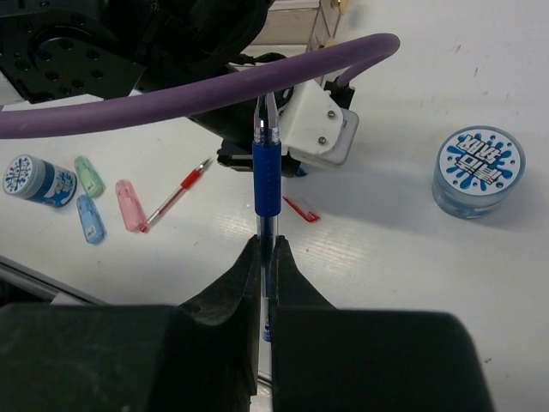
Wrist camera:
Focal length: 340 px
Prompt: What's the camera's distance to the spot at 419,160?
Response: ~35.9 cm

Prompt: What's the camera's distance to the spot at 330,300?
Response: ~35.2 cm

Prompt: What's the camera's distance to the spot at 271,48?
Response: ~47.0 cm

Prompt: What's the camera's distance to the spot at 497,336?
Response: ~29.4 cm

